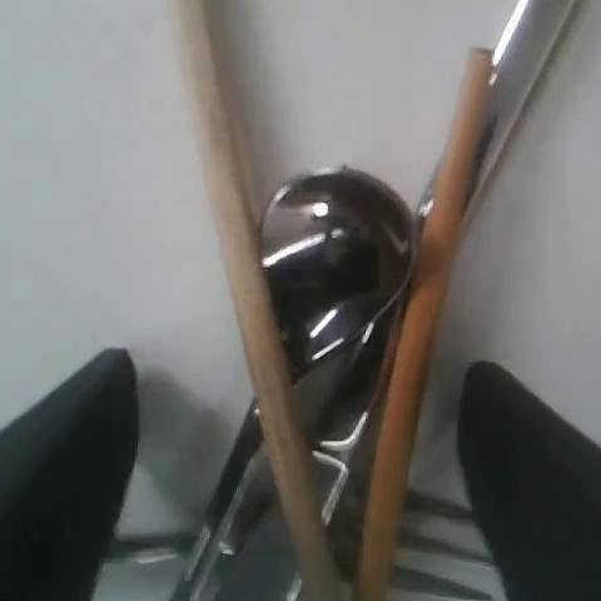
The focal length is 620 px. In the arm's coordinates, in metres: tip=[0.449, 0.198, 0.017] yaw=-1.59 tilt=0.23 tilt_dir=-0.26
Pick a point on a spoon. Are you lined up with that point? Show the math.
Spoon: pixel (338, 249)
Spot straight below the gripper: (307, 438)
Offset right in the picture ≈ 0.004 m
Offset up in the picture ≈ 0.038 m
Picture right, in the arm's axes = (cos(yaw), sin(yaw)) = (cos(-1.59), sin(-1.59)) = (-0.019, -1.000)
Picture up, in the arm's axes = (-sin(yaw), cos(yaw)) = (1.000, -0.019)
Move = offset right · picture right + offset up · picture up = 0.004 · (-0.019, -1.000) + 0.038 · (1.000, -0.019) = (0.038, -0.005) m
New position = tip + move = (0.449, 0.198) + (0.038, -0.005) = (0.487, 0.193) m
Distance to move = √(0.038² + (-0.005)²) = 0.038 m
Lined up (within 0.02 m)? 0.038 ≥ 0.02, so no
